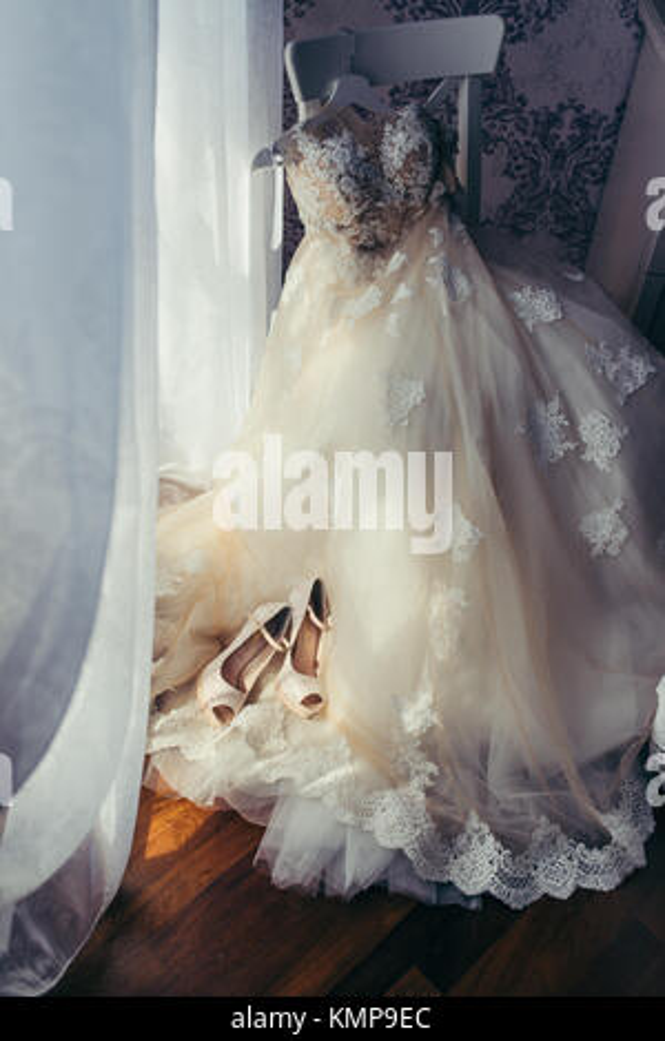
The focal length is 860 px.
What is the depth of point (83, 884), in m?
1.274
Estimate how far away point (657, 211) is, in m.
2.133
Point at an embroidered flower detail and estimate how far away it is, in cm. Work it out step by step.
Position in the image: (446, 619)
Edges: (442, 661), (448, 585)
Apparent size = sqrt((448 - 442)**2 + (661 - 585)**2) = 76 px
Physical size ~ 13.1 cm
Depth = focal length * physical size / apparent size = 860 * 13.1 / 76 = 148.2 cm
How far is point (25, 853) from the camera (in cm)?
118.8
